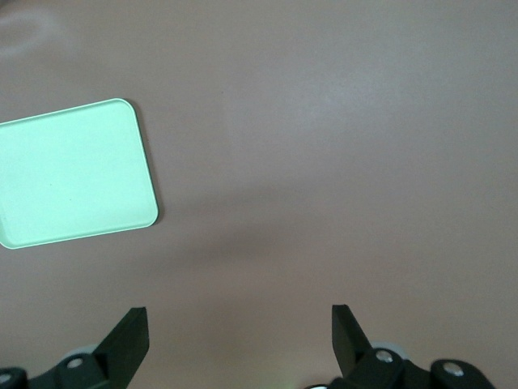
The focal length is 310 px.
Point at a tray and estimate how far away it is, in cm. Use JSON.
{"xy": [76, 180], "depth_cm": 65.7}
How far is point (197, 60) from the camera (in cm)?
59.7
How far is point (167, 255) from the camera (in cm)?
67.4
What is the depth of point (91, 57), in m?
0.613
